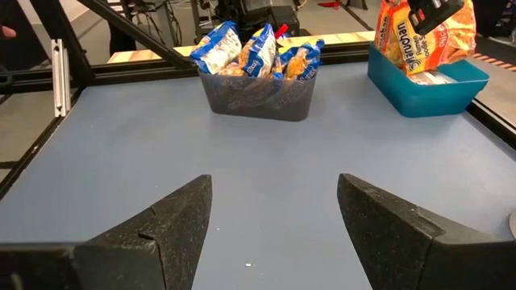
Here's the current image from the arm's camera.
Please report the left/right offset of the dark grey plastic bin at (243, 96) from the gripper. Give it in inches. left 1.3
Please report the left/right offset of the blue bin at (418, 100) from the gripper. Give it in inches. right 9.6
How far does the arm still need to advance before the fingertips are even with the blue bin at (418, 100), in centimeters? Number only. 31.3
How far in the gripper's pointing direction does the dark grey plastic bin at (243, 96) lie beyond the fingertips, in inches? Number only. 13.4
